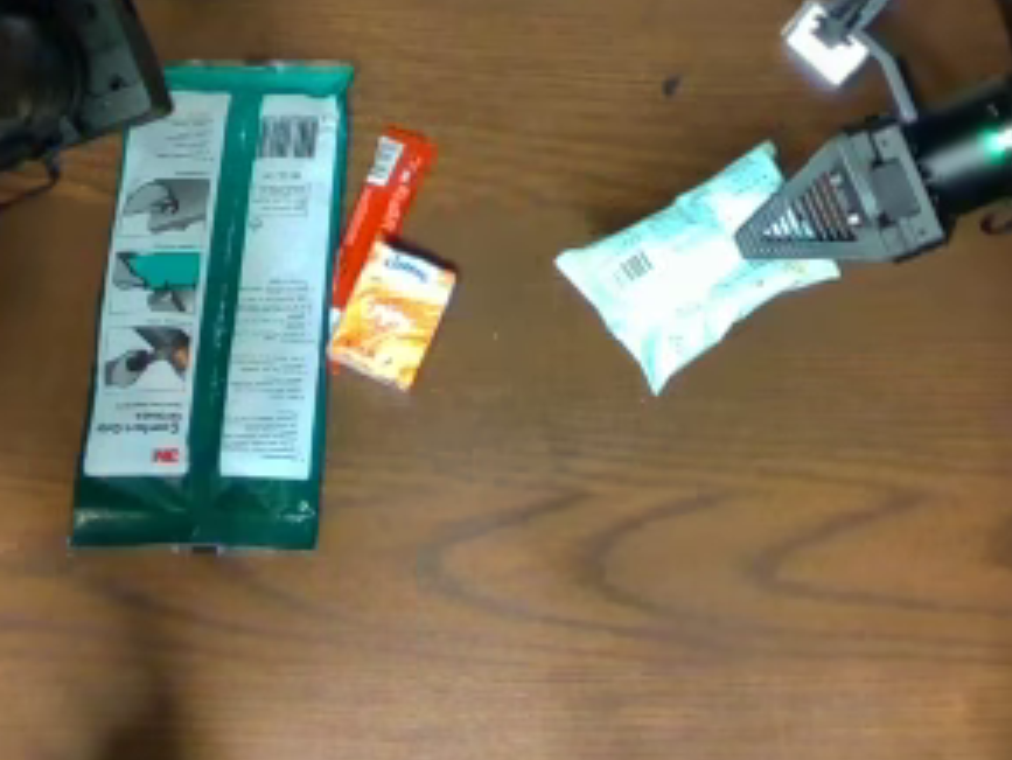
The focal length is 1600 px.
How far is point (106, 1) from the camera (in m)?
0.697
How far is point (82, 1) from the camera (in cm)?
69.8
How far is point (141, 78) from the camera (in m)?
0.700
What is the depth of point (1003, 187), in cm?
74.2
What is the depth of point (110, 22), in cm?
69.8
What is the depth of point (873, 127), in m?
0.729
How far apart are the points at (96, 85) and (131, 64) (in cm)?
1.9
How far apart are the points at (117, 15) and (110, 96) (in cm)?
3.5
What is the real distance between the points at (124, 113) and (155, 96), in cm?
1.6
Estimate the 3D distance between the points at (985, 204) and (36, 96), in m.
0.429
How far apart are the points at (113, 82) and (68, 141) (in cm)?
3.4
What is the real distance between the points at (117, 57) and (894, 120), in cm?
34.8
